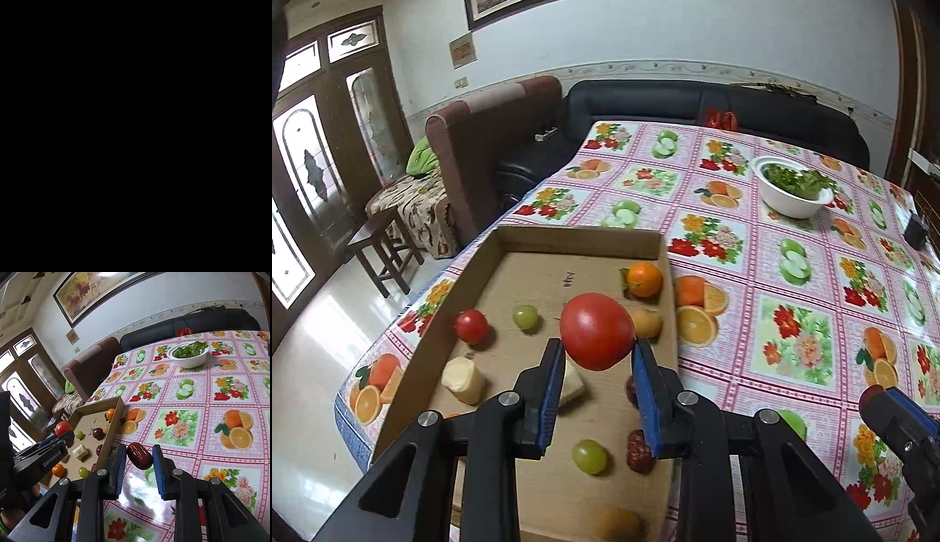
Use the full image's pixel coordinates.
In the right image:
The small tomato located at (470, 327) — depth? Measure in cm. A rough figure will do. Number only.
22
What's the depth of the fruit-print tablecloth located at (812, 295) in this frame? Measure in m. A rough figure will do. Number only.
0.25
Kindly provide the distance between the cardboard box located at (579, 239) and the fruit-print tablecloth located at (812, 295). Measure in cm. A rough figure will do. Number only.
28
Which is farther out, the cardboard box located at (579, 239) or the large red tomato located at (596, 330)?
cardboard box
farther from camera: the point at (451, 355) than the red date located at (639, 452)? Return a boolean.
True
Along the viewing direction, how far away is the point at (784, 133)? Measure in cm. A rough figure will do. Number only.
109
